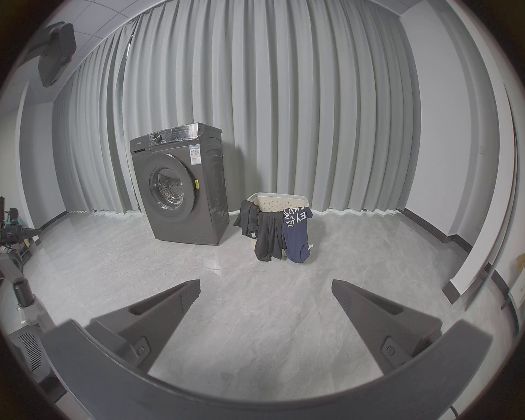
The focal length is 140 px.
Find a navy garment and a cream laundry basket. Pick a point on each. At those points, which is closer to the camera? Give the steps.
Navy garment: pixel (294, 222), depth ≈ 74.8 cm
Cream laundry basket: pixel (268, 201), depth ≈ 105.4 cm
Compare the depths: 74.8 < 105.4
Closer to the camera: navy garment
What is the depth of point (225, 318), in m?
0.538
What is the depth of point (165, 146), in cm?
72.9
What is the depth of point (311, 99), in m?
1.037
